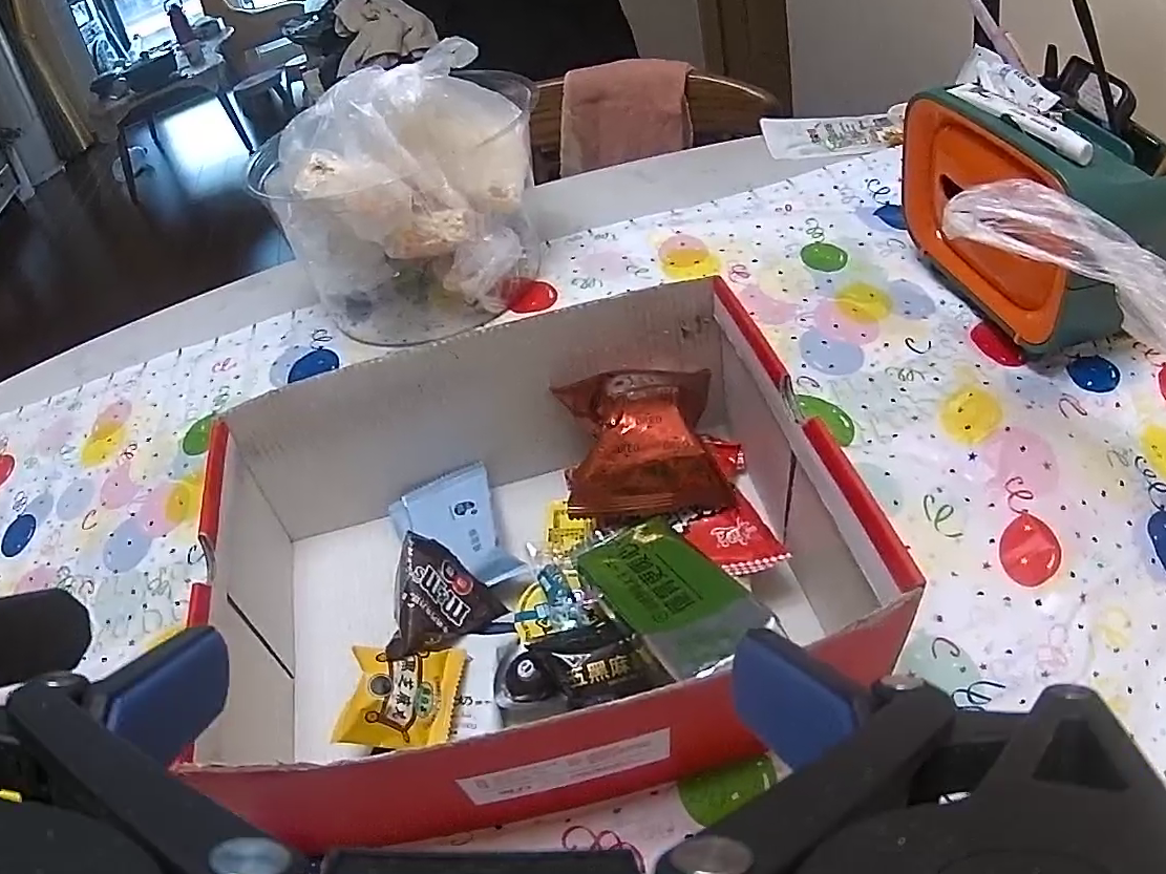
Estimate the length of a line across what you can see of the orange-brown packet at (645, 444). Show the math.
Actual span: about 7.4 cm
Endpoints: (636, 369), (655, 516)
Span in pixels = sqrt((655 - 636)^2 + (516 - 369)^2) = 148 px
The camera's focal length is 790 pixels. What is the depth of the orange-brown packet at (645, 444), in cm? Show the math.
Depth = focal length * actual span / span in pixels = 790 * 7.4 / 148 = 39.5 cm
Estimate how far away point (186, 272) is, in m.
2.524
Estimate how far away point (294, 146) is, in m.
0.524
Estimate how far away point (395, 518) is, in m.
0.453
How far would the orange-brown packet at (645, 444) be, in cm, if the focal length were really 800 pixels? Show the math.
Depth = focal length * actual span / span in pixels = 800 * 7.4 / 148 = 40.0 cm
